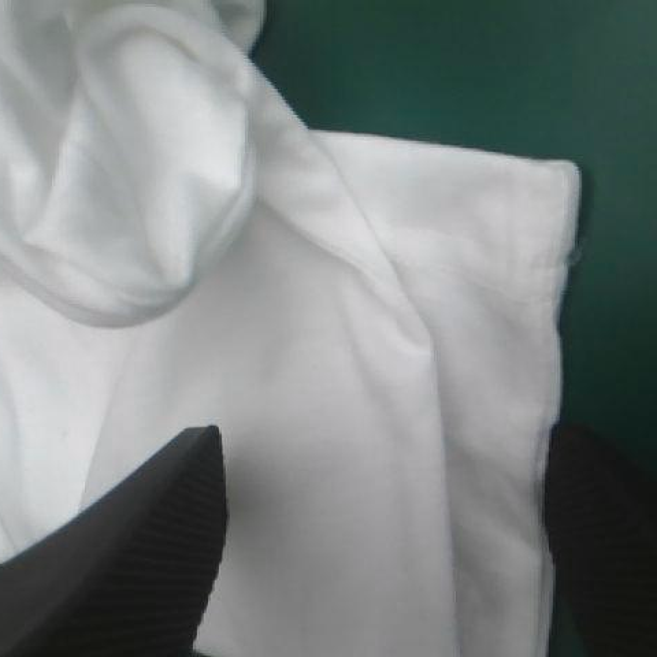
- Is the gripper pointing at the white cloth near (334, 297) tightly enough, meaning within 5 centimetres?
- Yes
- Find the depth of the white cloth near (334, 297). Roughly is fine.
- ~14 centimetres
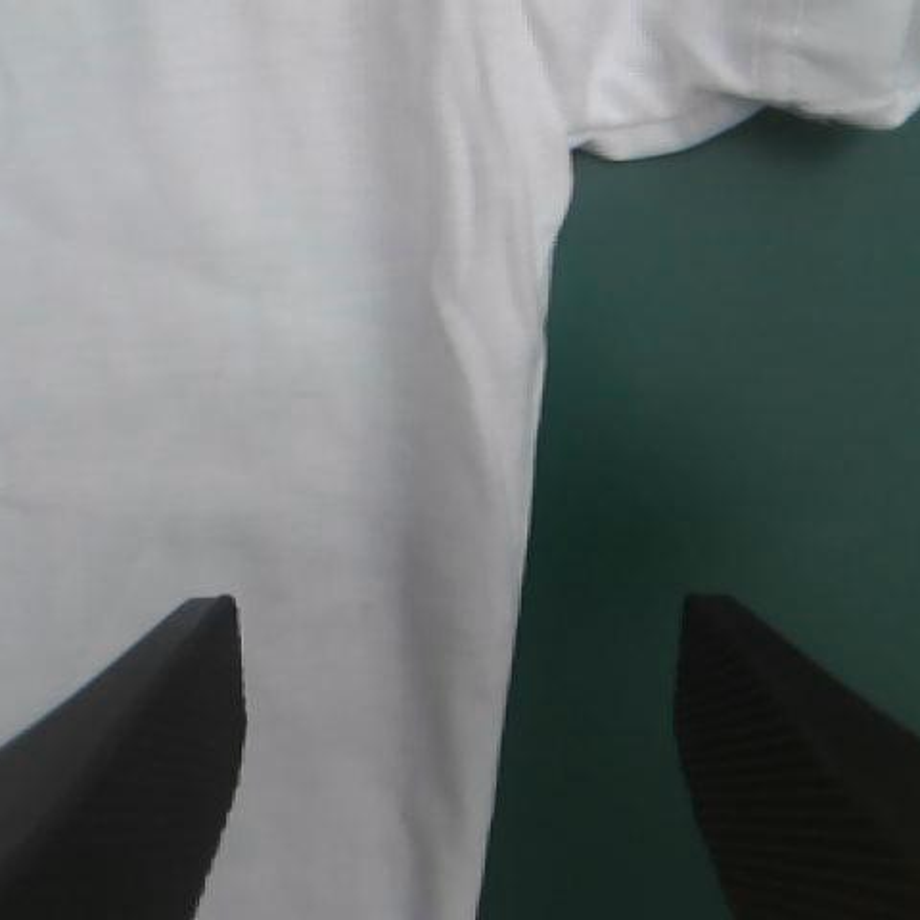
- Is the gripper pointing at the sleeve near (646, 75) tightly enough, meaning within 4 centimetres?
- No
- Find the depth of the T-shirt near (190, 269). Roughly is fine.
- ~18 centimetres
